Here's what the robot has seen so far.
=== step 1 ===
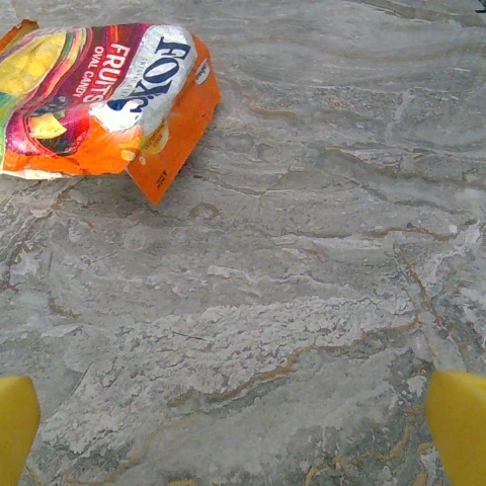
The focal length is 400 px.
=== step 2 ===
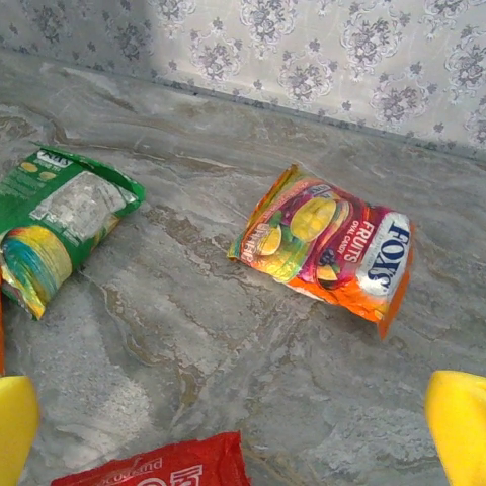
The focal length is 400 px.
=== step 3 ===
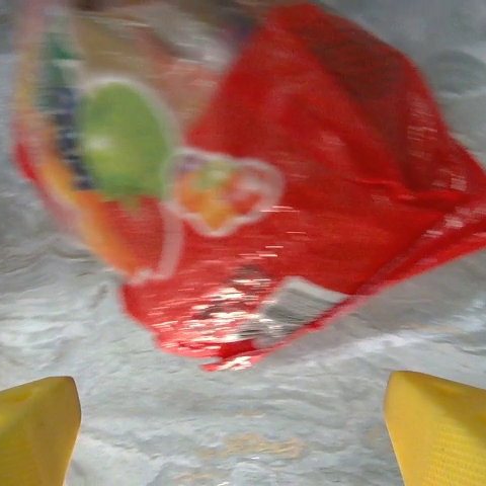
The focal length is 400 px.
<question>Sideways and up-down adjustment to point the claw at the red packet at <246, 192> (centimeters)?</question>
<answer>right 0 and up 4</answer>
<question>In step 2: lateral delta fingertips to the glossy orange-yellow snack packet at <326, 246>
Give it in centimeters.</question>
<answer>right 9</answer>
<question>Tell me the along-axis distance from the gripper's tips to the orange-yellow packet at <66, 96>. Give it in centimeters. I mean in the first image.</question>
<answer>15</answer>
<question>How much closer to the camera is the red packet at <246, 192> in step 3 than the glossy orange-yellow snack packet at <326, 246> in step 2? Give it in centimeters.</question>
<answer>24</answer>
